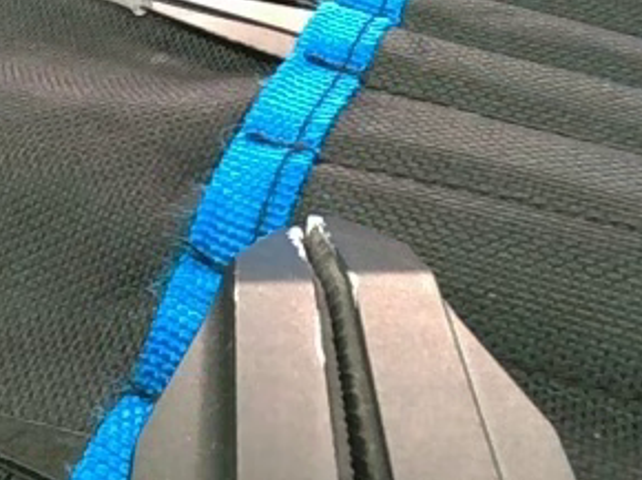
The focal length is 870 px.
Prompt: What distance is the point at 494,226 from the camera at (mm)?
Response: 106 millimetres.

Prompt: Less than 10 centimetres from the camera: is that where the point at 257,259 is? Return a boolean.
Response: True

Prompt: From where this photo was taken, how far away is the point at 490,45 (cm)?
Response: 13.4 centimetres.

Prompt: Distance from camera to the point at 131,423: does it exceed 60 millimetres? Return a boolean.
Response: True

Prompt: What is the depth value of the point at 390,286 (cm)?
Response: 8.1 centimetres.

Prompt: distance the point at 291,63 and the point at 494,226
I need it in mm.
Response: 39 millimetres.

